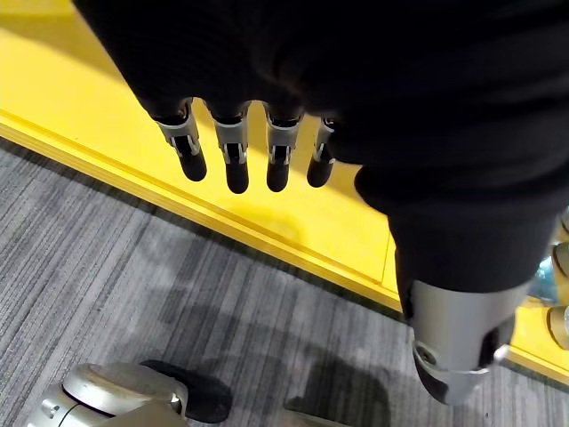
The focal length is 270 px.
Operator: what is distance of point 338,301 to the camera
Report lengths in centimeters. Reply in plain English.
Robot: In this image, the depth of point 338,301 is roughly 61.8 cm.
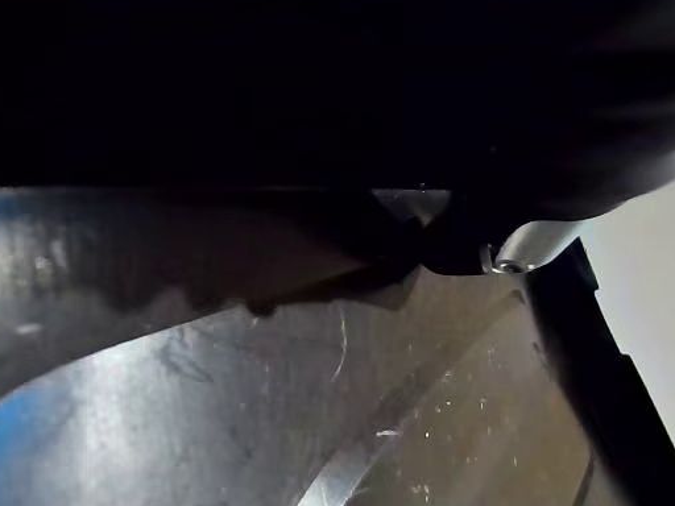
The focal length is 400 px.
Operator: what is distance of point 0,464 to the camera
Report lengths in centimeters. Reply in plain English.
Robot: In this image, the depth of point 0,464 is roughly 7.8 cm.
